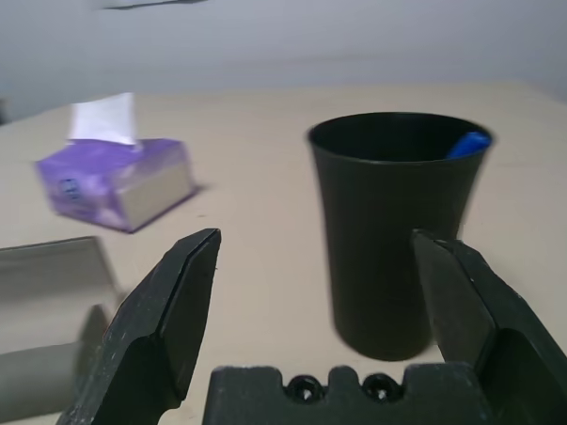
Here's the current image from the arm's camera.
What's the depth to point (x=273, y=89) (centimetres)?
100.8 centimetres
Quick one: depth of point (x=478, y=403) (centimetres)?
5.5 centimetres
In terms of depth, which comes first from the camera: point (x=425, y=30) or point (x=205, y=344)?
Point (x=205, y=344)
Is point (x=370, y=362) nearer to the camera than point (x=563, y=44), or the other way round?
Point (x=370, y=362)
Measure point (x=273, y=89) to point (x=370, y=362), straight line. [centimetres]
91.2 centimetres
